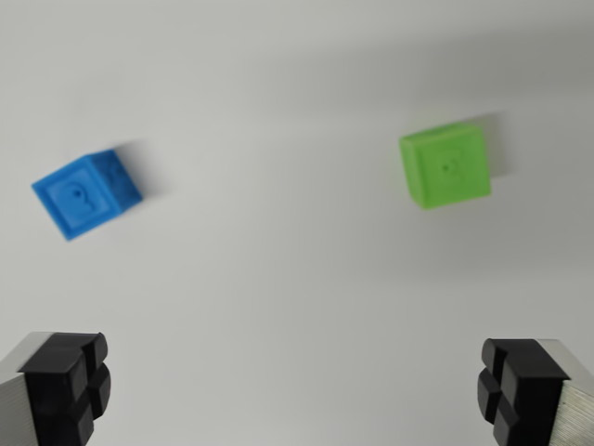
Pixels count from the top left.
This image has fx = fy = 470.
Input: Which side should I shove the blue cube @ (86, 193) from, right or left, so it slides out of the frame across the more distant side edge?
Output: left
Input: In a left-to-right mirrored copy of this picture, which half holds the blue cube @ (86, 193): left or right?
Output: right
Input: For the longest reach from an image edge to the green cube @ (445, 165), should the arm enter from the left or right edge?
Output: left
